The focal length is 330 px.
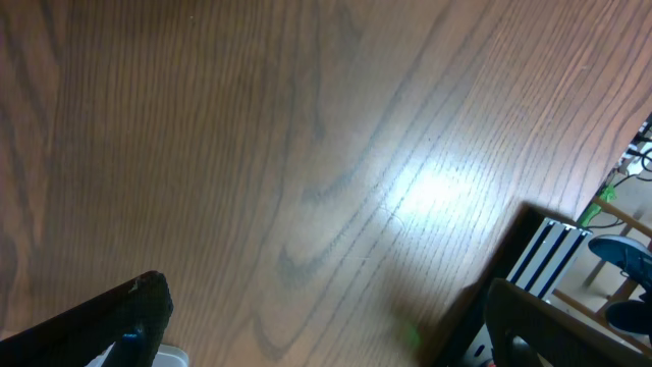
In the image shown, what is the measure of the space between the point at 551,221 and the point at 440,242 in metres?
0.10

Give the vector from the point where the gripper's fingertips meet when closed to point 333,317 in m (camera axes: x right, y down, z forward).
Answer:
(0.011, 0.098, 0.228)

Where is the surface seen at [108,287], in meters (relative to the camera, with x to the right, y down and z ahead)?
(-0.182, 0.090, 0.278)

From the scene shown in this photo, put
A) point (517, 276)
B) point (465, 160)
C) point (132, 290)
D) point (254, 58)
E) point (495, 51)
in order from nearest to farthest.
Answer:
point (132, 290) → point (254, 58) → point (495, 51) → point (465, 160) → point (517, 276)

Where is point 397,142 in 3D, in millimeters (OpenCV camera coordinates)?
(60, -32, 266)

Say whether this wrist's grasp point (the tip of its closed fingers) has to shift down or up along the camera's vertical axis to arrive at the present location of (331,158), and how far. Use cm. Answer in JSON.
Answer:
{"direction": "up", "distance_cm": 5.4}

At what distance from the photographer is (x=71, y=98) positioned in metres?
0.22

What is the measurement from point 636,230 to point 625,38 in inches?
55.59

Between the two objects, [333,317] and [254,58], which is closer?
[254,58]

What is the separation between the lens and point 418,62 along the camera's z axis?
9.67 inches

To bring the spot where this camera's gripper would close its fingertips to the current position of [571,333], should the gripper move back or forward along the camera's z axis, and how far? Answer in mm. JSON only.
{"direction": "back", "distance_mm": 31}

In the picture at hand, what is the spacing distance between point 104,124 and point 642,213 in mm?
1760

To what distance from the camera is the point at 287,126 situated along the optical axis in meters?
0.25

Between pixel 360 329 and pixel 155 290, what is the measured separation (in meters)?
0.29

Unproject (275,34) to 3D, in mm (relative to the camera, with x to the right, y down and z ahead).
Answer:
(-32, -101, 225)

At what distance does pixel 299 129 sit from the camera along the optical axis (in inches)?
9.90

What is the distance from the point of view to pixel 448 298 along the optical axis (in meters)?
0.33

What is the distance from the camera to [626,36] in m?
0.26

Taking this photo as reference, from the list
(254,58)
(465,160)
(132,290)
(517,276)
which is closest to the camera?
(132,290)

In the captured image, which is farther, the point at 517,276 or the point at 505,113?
the point at 517,276

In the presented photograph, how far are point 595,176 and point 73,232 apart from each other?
17.88 inches

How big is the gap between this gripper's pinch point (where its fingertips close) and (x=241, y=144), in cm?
17.7

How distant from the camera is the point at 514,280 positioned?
0.31 m

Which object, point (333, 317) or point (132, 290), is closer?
point (132, 290)

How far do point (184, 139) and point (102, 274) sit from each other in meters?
0.14

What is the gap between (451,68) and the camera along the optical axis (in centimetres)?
25.1

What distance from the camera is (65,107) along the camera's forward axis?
8.79 inches
